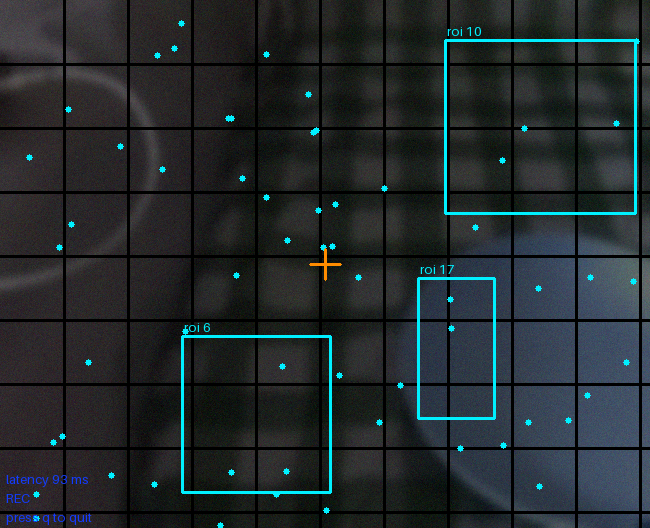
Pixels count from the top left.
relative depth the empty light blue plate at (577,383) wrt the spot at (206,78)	-3.6 inches
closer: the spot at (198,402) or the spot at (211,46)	the spot at (198,402)
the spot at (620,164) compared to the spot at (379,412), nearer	the spot at (379,412)
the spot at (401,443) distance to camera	12.8 inches
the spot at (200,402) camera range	13.6 inches
